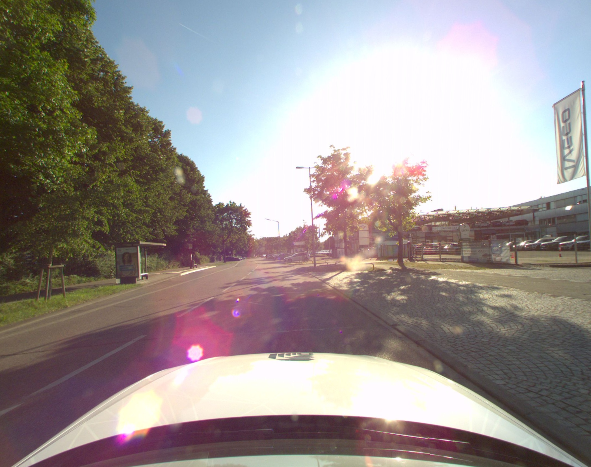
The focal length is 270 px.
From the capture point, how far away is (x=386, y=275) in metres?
14.7

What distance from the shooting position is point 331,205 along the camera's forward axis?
19885mm

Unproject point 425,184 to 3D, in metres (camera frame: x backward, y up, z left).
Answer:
(-23.22, 3.96, -10.70)

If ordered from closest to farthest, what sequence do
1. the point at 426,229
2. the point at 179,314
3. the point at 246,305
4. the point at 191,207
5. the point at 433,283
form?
the point at 179,314, the point at 246,305, the point at 433,283, the point at 191,207, the point at 426,229

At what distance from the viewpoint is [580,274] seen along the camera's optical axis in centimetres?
1050

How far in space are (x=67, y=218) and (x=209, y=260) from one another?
56.1 meters

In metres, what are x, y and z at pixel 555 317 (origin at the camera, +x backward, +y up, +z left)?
(-5.09, -1.52, -4.75)

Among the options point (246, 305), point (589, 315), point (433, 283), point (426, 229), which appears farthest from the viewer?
point (426, 229)

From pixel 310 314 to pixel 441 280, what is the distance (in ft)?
23.9

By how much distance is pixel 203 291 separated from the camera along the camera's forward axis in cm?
1187

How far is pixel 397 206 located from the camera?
25.9 m

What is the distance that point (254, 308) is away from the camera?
735 centimetres

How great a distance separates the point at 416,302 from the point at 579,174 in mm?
14168

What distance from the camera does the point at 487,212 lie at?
61.5 meters

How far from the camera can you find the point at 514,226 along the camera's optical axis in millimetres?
59743

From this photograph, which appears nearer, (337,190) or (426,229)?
(337,190)

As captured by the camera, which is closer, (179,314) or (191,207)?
(179,314)

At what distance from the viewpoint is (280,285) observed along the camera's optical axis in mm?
12810

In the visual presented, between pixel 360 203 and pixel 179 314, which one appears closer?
pixel 179 314

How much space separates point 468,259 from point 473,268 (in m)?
4.78

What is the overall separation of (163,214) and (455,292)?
25.1 m

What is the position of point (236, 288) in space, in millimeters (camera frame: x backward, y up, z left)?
(-11936, -2416, 2648)

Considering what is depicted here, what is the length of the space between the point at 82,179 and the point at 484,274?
16755mm
